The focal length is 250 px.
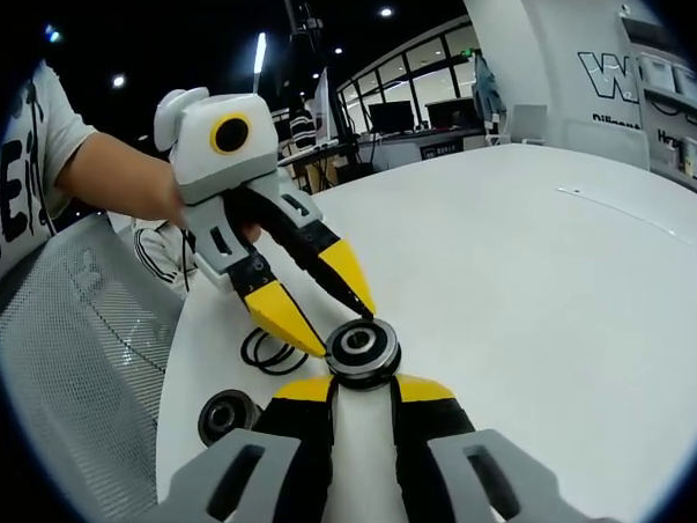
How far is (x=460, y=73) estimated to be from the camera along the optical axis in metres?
2.369

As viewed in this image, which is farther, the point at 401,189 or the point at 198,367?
the point at 401,189

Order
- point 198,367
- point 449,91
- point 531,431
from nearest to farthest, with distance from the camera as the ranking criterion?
point 531,431 < point 198,367 < point 449,91

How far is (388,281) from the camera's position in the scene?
20.3 centimetres

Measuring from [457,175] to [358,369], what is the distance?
47.1 cm

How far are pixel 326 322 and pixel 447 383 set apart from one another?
10.0cm

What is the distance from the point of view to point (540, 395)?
79 millimetres

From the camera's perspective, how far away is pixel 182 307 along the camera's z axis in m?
0.278

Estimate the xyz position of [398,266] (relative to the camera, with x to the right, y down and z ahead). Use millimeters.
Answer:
(45, 5, 220)

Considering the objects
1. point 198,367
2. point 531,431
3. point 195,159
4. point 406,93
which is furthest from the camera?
point 406,93

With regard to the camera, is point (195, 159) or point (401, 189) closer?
point (195, 159)

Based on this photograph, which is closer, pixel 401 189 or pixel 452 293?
pixel 452 293

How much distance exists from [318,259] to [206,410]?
0.116m

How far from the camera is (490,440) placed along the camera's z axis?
0.046 meters

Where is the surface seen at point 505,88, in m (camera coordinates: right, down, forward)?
(1.427, -1.595, 1.468)

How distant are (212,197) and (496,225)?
0.274 m

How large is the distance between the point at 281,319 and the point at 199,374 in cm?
11.3

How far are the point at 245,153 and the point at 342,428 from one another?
17.2 cm

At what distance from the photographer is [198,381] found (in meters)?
0.149

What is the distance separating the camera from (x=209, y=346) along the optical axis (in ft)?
0.606

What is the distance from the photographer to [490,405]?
8.8cm

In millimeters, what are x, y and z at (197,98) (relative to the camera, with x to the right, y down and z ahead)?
(-110, -116, 121)

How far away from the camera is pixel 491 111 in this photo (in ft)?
5.323
